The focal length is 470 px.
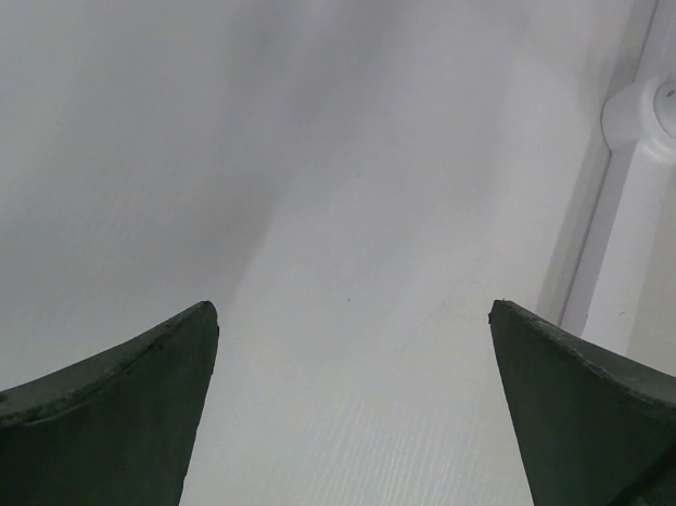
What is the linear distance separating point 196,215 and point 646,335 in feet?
0.85

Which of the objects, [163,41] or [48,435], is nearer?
[48,435]

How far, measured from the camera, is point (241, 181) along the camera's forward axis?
236mm

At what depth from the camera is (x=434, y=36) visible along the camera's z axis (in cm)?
27.7

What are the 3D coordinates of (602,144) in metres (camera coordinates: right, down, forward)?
(0.166, -0.068, 0.285)

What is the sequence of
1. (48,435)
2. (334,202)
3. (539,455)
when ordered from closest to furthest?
(48,435) → (539,455) → (334,202)

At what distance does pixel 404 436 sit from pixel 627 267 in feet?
0.50

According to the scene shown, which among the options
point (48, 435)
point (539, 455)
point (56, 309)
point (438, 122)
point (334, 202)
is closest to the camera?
point (48, 435)

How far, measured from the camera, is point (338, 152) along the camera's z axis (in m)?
0.25

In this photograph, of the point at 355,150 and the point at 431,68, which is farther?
the point at 431,68

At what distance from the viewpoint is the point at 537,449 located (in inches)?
4.34

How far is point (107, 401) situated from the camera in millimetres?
86

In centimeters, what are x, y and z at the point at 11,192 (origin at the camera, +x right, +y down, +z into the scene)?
(-14.7, -2.7, 21.5)

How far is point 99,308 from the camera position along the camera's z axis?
0.694 feet

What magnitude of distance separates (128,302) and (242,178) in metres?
0.08

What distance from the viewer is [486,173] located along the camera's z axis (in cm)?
26.4

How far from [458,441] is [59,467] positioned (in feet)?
0.65

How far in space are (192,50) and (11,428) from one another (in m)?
0.23

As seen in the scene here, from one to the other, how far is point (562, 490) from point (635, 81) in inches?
10.83

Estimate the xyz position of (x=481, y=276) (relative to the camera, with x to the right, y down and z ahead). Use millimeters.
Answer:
(78, 13, 250)

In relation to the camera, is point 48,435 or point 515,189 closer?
point 48,435

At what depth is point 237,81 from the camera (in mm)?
247

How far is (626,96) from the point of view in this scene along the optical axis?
27.4cm
